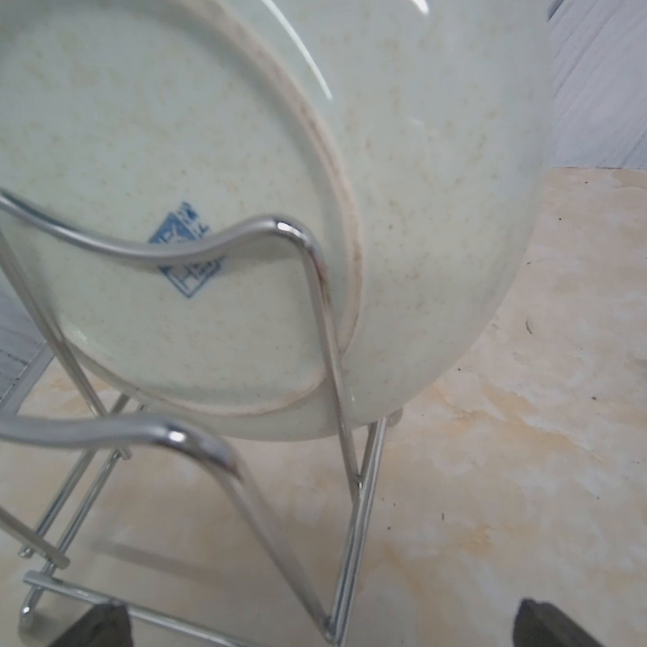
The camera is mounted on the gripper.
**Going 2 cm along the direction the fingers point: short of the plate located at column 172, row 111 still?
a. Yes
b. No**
a.

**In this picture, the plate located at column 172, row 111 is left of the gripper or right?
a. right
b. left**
b.

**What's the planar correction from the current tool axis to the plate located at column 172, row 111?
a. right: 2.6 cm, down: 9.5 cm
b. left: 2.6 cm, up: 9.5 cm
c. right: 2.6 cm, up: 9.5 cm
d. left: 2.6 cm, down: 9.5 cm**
b.

